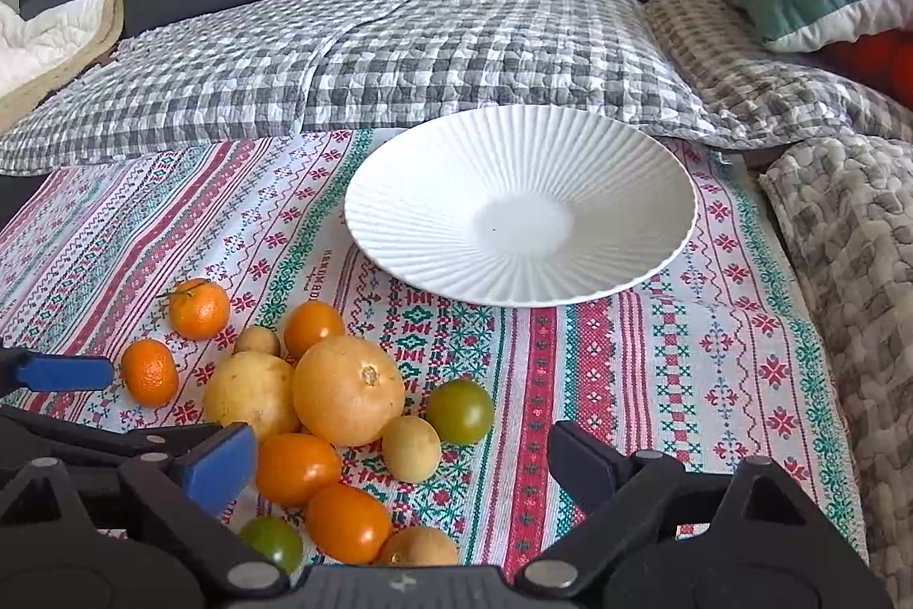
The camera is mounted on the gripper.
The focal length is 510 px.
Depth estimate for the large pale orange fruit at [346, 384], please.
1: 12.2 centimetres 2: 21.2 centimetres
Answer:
2
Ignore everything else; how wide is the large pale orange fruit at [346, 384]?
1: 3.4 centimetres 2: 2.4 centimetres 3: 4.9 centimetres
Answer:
3
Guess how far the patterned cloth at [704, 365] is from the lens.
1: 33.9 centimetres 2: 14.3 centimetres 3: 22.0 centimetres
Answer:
3
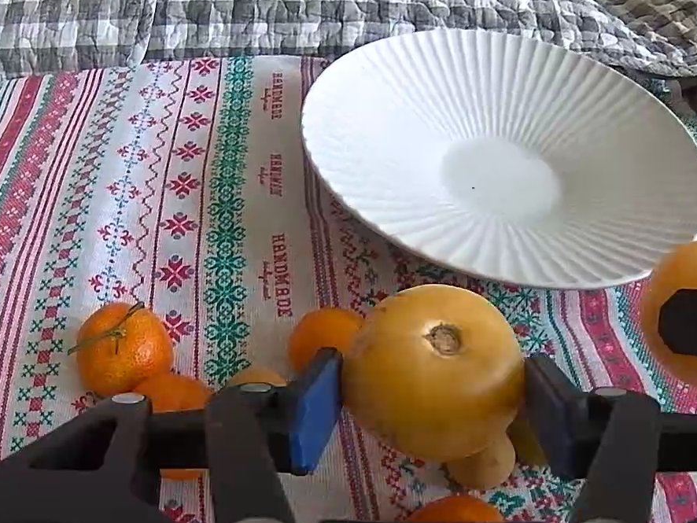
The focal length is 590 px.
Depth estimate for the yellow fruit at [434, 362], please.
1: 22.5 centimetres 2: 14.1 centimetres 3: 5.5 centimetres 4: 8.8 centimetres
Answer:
2
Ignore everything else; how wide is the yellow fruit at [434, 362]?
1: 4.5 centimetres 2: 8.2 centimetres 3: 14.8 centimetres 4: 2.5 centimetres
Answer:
1
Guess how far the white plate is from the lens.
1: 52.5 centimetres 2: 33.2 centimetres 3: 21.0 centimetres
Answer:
2
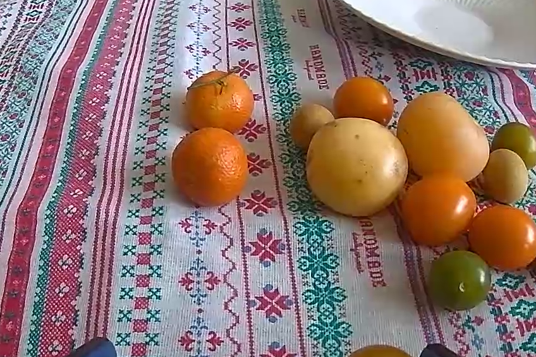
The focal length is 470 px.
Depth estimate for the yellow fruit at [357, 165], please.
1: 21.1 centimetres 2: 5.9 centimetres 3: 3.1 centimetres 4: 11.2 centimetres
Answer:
1
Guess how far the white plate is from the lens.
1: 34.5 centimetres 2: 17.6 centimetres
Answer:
1
